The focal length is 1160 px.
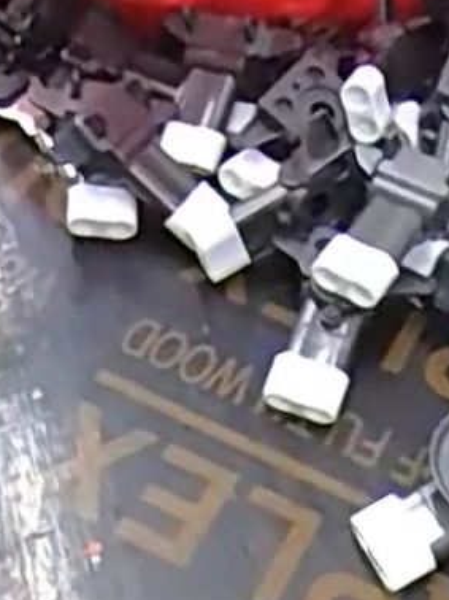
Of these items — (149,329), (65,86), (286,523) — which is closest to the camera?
(286,523)

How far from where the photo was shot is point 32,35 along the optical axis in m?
0.475

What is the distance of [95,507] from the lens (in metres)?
0.372

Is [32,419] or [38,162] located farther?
[38,162]

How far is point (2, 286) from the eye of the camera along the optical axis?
42.6 cm

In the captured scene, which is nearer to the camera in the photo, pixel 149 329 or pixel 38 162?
pixel 149 329

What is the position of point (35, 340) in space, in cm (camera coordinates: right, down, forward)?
(-6.5, 1.4, 41.2)

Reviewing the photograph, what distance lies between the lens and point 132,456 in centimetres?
38.4

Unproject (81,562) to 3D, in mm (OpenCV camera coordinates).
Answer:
(-43, 79, 361)

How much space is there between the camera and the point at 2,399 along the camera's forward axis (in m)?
0.393

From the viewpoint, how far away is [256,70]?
0.453 m

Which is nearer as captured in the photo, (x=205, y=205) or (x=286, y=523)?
(x=286, y=523)

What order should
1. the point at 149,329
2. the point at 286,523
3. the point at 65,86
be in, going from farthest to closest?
1. the point at 65,86
2. the point at 149,329
3. the point at 286,523

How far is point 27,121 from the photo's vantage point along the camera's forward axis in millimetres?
466

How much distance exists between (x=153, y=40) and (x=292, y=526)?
0.224m

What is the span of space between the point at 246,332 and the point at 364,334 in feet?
0.140

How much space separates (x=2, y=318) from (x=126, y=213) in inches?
2.34

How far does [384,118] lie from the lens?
435mm

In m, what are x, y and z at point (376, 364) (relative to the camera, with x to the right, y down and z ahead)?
(0.054, 0.022, 0.408)

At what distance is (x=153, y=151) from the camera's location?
0.431 m

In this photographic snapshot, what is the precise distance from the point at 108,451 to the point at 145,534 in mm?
32

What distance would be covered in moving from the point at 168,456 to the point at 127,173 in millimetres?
106

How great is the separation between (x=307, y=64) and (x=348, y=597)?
201 mm
